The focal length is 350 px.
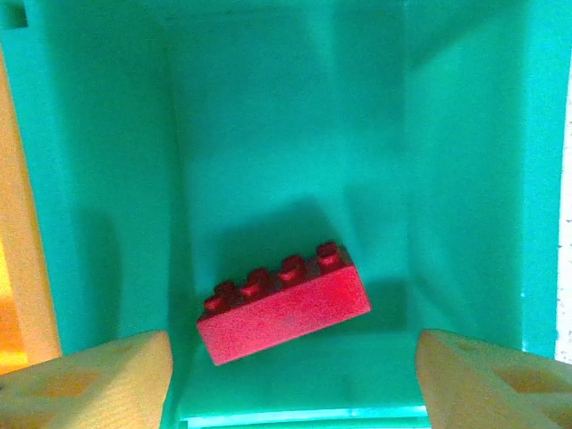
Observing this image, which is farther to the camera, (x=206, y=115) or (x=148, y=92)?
(x=206, y=115)

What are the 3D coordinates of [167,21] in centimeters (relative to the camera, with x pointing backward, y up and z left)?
(-14.1, 8.0, 4.9)

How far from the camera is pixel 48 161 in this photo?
0.082 m

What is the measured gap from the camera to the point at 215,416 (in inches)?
5.04

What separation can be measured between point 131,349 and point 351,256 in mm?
104

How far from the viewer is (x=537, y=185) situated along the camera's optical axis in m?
0.081

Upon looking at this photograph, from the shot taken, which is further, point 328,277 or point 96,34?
point 328,277

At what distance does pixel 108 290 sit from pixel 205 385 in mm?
65

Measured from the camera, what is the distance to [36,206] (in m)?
0.083

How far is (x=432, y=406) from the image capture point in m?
0.084

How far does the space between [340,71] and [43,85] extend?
0.347 ft

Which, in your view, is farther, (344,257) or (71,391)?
(344,257)

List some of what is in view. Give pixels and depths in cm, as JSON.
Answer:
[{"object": "red brick", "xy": [284, 313], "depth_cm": 13.2}]

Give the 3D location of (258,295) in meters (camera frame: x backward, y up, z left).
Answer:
(-0.136, -0.030, 0.011)

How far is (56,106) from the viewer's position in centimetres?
8.2

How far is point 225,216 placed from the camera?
15.7 cm

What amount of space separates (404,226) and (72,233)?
0.413 ft

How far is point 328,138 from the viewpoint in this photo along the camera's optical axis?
15.0 cm
